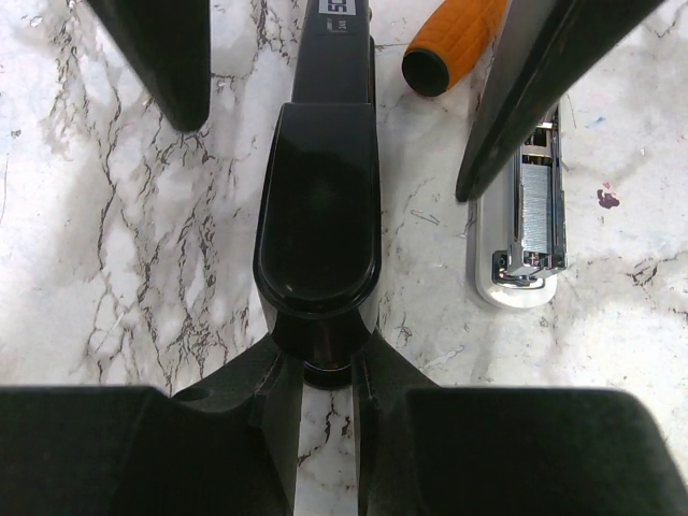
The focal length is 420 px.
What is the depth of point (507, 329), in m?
0.163
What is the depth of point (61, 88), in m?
0.191
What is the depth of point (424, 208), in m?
0.175
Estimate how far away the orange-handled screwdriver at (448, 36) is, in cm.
17.1
